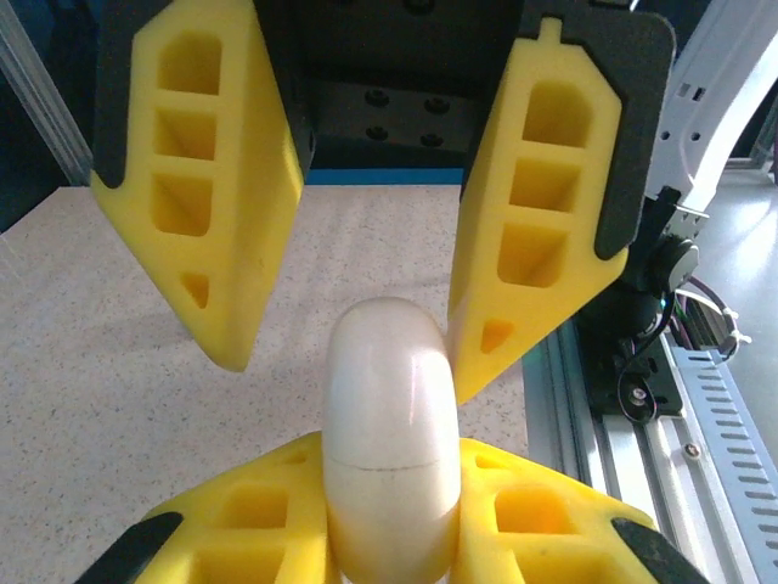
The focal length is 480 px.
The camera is 34.2 cm above the work surface.
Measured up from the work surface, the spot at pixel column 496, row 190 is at 30.1 cm.
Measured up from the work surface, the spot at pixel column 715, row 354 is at 0.0 cm.
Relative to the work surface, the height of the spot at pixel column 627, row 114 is 30.9 cm.
